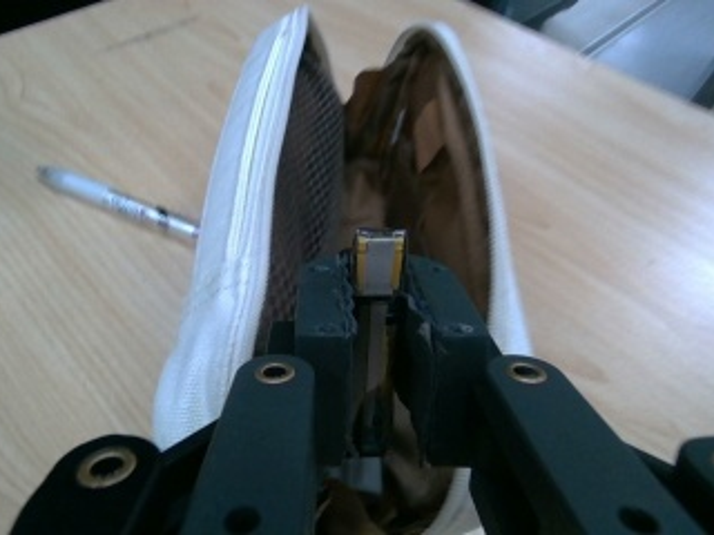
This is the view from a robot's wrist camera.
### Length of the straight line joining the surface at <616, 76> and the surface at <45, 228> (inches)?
It's about 16.0 in.

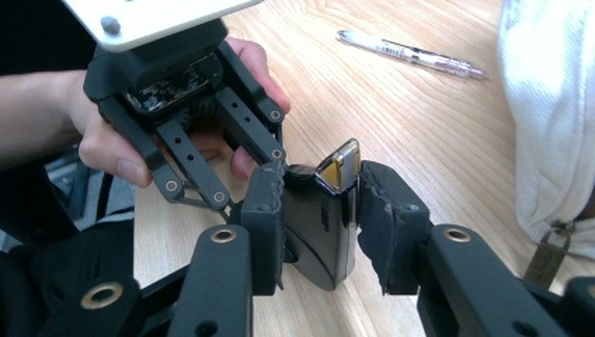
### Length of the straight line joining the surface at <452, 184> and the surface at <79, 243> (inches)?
It's about 13.1 in.

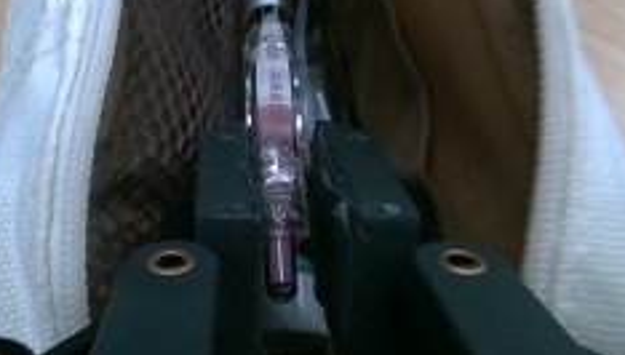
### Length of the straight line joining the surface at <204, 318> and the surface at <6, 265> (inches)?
It's about 0.9 in.

